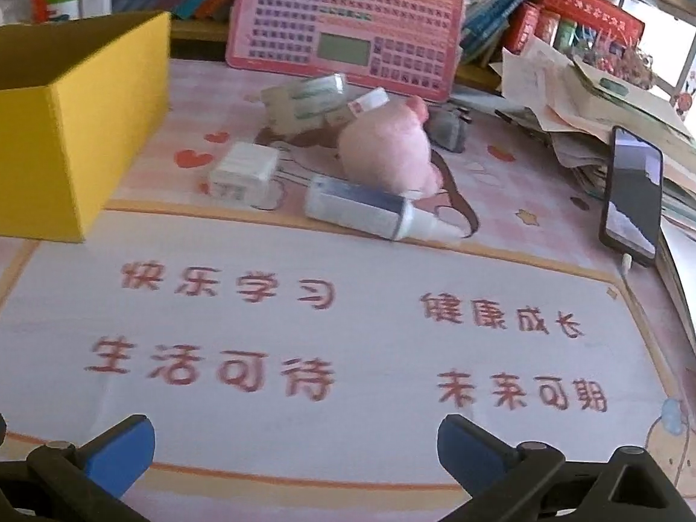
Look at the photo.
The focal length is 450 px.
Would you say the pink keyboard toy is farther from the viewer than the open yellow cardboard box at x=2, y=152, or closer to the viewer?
farther
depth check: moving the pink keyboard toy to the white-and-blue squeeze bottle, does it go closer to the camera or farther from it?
closer
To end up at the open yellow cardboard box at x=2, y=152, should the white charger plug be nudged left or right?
left
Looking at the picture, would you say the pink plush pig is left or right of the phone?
left
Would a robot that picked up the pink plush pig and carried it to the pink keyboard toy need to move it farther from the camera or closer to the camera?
farther
